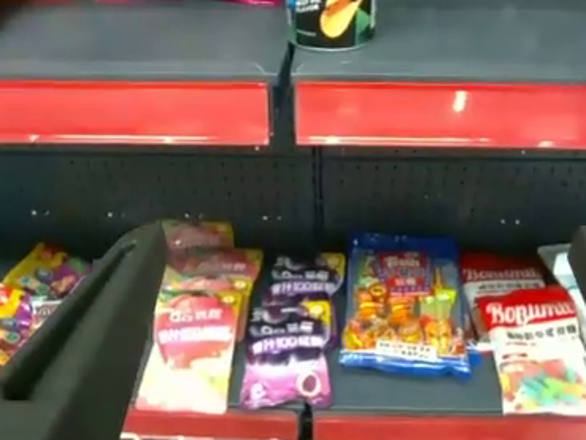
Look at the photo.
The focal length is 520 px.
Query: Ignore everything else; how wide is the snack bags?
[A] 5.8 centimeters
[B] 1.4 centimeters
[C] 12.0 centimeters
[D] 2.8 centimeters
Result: [C]
